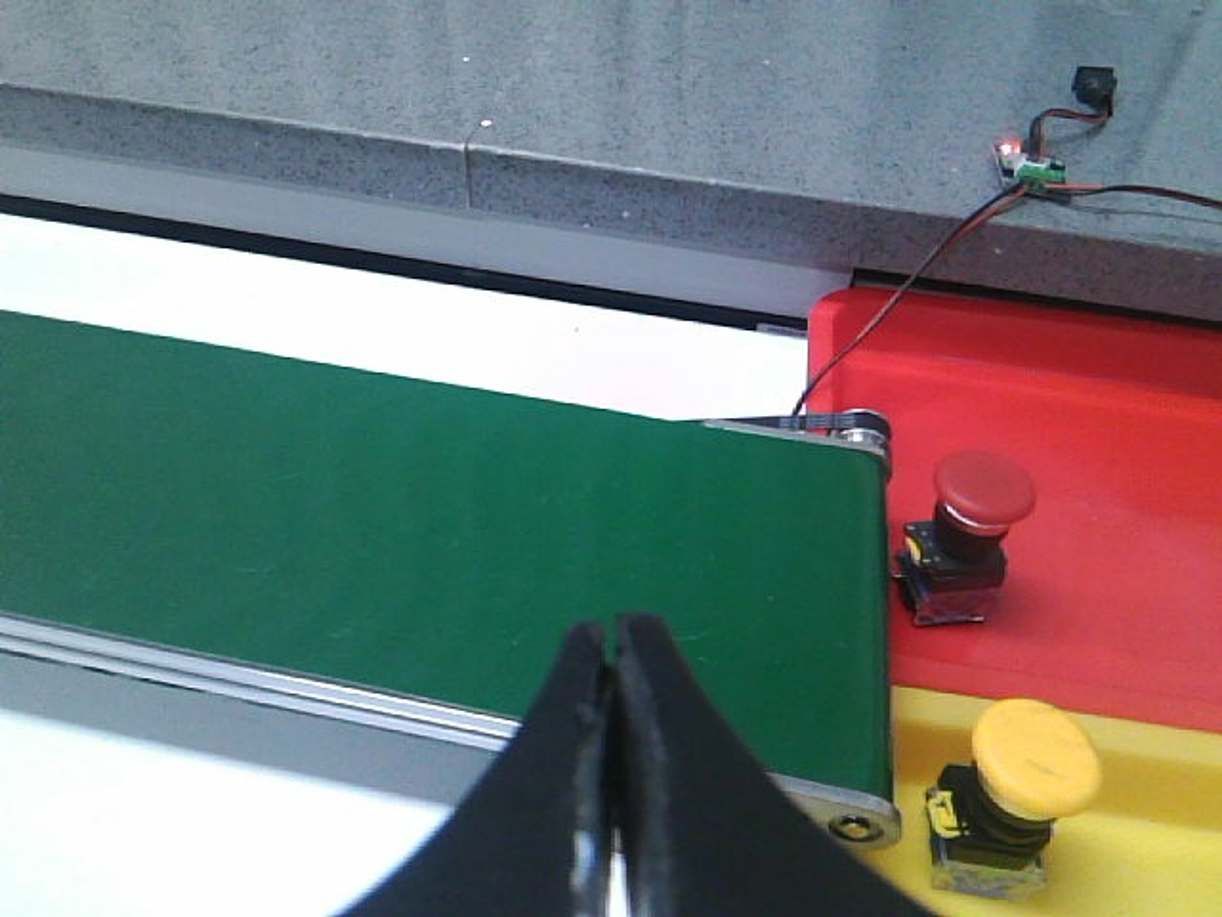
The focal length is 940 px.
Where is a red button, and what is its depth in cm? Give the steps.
Location: (986, 488)
Edges: (936, 489), (1033, 489)
Span in the image = 1033 - 936 = 97 px
Actual span ≈ 3.7 cm
Depth = focal length · actual span / span in the image = 940 · 3.7 / 97 = 35.9 cm
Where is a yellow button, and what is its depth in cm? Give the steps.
Location: (1037, 763)
Edges: (979, 771), (1090, 744)
Span in the image = √((1090 - 979)² + (771 - 744)²) = 114 px
Actual span ≈ 3.5 cm
Depth = focal length · actual span / span in the image = 940 · 3.5 / 114 = 28.9 cm
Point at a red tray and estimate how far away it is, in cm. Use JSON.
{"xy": [1104, 625], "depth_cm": 41.9}
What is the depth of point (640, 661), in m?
0.099
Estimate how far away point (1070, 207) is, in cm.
49.0
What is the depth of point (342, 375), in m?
0.409
